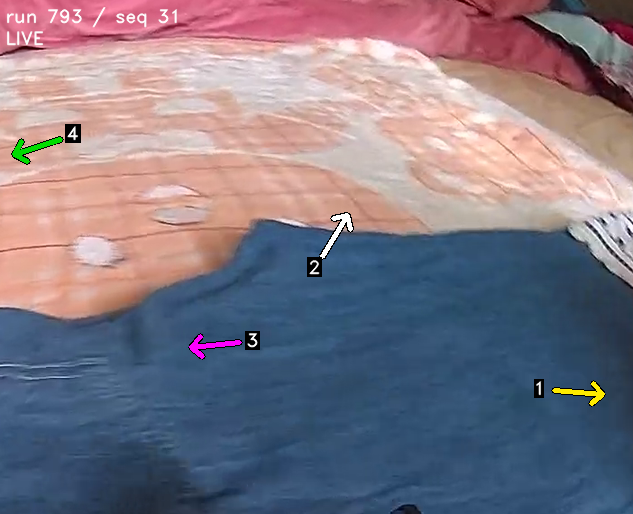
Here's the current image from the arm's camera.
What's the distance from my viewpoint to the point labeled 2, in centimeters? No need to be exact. About 36 cm
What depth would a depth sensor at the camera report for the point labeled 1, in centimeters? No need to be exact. About 24 cm
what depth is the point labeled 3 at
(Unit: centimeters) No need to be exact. About 20 cm
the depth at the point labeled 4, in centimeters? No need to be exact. About 38 cm
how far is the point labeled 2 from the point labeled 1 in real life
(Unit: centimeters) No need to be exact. About 19 cm
